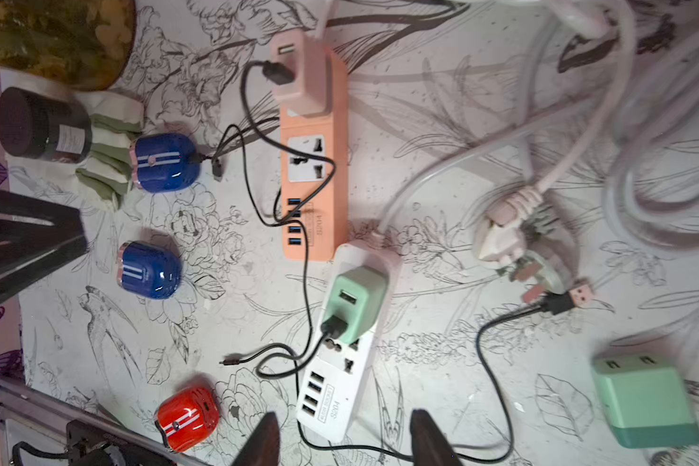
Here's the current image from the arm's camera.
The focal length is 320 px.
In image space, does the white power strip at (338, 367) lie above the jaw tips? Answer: Yes.
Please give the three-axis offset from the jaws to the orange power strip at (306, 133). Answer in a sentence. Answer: The move is 33 millimeters left, 51 millimeters up and 206 millimeters forward.
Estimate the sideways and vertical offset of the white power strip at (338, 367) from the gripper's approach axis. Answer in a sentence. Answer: To center the white power strip at (338, 367) on the tool axis, the gripper moves 7 millimeters left and 113 millimeters down.
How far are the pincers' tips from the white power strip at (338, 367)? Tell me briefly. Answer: About 175 millimeters.
